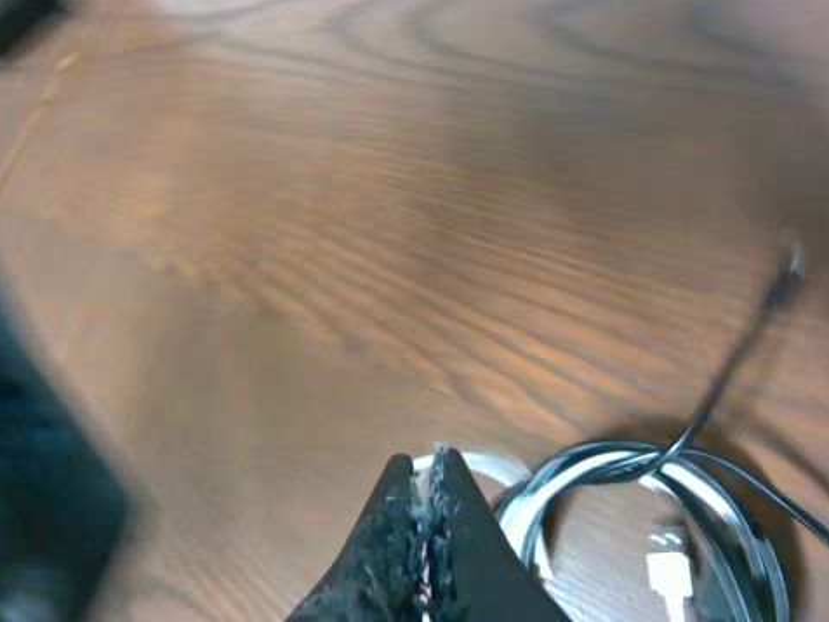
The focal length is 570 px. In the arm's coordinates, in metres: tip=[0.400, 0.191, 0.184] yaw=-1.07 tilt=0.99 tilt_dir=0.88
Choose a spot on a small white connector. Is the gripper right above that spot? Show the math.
Small white connector: pixel (668, 560)
Going straight down, the gripper lands at: (626, 559)
Offset right in the image ≈ 0.017 m
Offset up in the image ≈ -0.001 m
Image right, in the arm's axes = (cos(yaw), sin(yaw)) = (cos(-1.07), sin(-1.07)) = (0.480, -0.877)
Image up, in the arm's axes = (-sin(yaw), cos(yaw)) = (0.877, 0.480)
Move = offset right * image right + offset up * image up = 0.017 * (0.480, -0.877) + (-0.001) * (0.877, 0.480) = (0.007, -0.015) m
Target = tip + move = (0.400, 0.191) + (0.007, -0.015) = (0.407, 0.176) m
Distance to move = sqrt(0.007^2 + (-0.015)^2) = 0.017 m
Lined up (within 0.02 m)? 0.017 < 0.02, so yes
